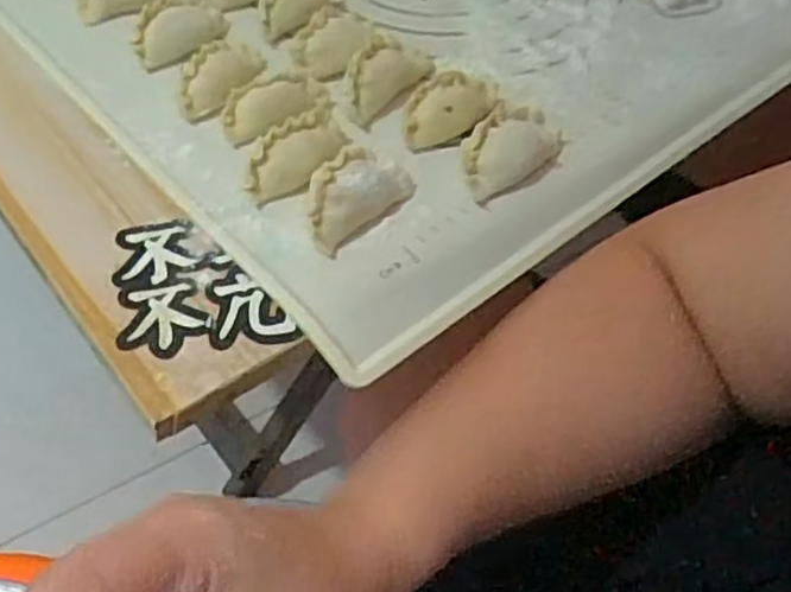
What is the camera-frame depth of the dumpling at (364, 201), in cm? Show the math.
Edges: (313, 240), (406, 170)
True size across the line of sight ≈ 5.2 cm
Size in pixels = √((406 − 313)² + (240 − 170)²) = 116 px
Focal length ≈ 840 px
Depth = focal length × true size / size in pixels = 840 × 5.2 / 116 = 37.7 cm
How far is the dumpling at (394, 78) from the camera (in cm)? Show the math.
Edges: (351, 119), (427, 57)
True size across the line of sight ≈ 5.0 cm
Size in pixels = √((427 − 351)² + (119 − 57)²) = 98 px
Depth = focal length × true size / size in pixels = 840 × 5.0 / 98 = 42.9 cm
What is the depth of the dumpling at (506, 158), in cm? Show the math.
Edges: (468, 186), (558, 133)
True size across the line of sight ≈ 4.9 cm
Size in pixels = √((558 − 468)² + (186 − 133)²) = 104 px
Depth = focal length × true size / size in pixels = 840 × 4.9 / 104 = 39.6 cm
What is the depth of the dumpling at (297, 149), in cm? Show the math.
Edges: (246, 187), (340, 126)
True size across the line of sight ≈ 5.2 cm
Size in pixels = √((340 − 246)² + (187 − 126)²) = 112 px
Depth = focal length × true size / size in pixels = 840 × 5.2 / 112 = 39.0 cm
